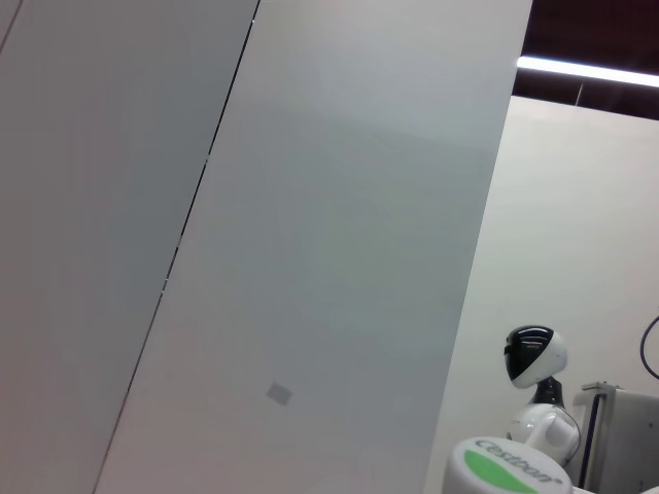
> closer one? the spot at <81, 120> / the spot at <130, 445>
The spot at <81, 120>
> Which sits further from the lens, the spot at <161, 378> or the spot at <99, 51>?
The spot at <161, 378>
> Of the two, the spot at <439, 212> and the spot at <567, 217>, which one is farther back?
The spot at <567, 217>
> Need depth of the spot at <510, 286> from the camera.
2750 mm
